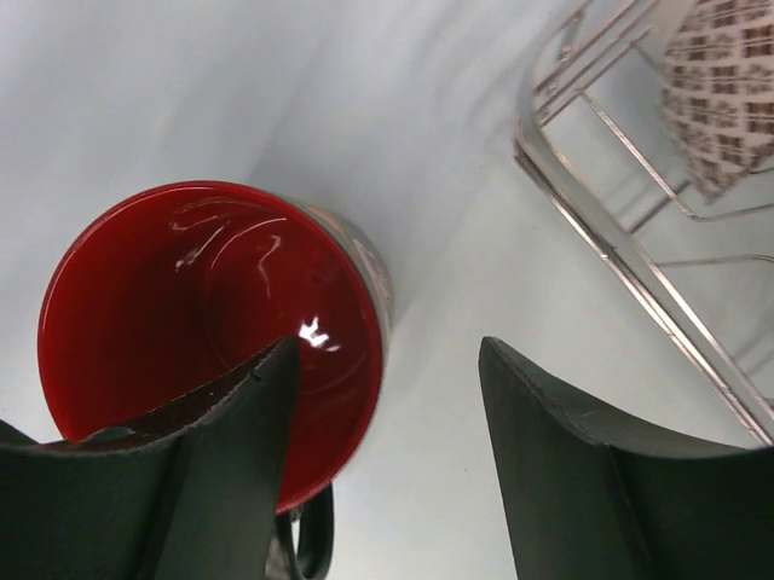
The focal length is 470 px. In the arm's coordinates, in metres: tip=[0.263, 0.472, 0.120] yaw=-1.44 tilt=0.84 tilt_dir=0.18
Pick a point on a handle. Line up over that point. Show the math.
Handle: pixel (312, 537)
Going straight down, the gripper lands at: (398, 307)
Error right in the image ≈ -0.028 m
Error up in the image ≈ -0.078 m
Image right, in the arm's axes = (cos(yaw), sin(yaw)) = (cos(-1.44), sin(-1.44)) = (0.130, -0.991)
Image up, in the arm's axes = (-sin(yaw), cos(yaw)) = (0.991, 0.130)
Move = error right × image right + error up × image up = -0.028 × (0.130, -0.991) + (-0.078) × (0.991, 0.130) = (-0.081, 0.018) m
New position = tip + move = (0.263, 0.472) + (-0.081, 0.018) = (0.182, 0.490) m
Length of the move = √((-0.081)² + 0.018²) = 0.083 m
Lined up before the move (within 0.02 m)? 0.083 ≥ 0.02, so no
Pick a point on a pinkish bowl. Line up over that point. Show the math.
Pinkish bowl: pixel (720, 96)
Going straight down, the gripper lands at: (398, 307)
Error right in the image ≈ 0.105 m
Error up in the image ≈ 0.075 m
Image right, in the arm's axes = (cos(yaw), sin(yaw)) = (cos(-1.44), sin(-1.44)) = (0.130, -0.991)
Image up, in the arm's axes = (-sin(yaw), cos(yaw)) = (0.991, 0.130)
Move = error right × image right + error up × image up = 0.105 × (0.130, -0.991) + 0.075 × (0.991, 0.130) = (0.088, -0.094) m
New position = tip + move = (0.263, 0.472) + (0.088, -0.094) = (0.351, 0.378) m
Length of the move = √(0.088² + (-0.094)²) = 0.129 m
Lined up before the move (within 0.02 m)? 0.129 ≥ 0.02, so no
